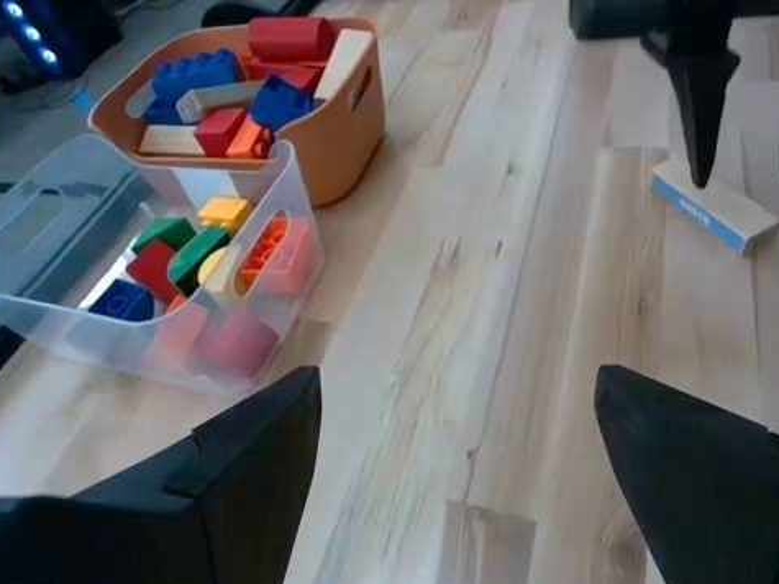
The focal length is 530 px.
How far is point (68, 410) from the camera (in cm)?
32.2
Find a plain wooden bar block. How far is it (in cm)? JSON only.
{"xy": [715, 212], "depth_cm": 29.9}
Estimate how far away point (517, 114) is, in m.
0.419
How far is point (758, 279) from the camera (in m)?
0.279
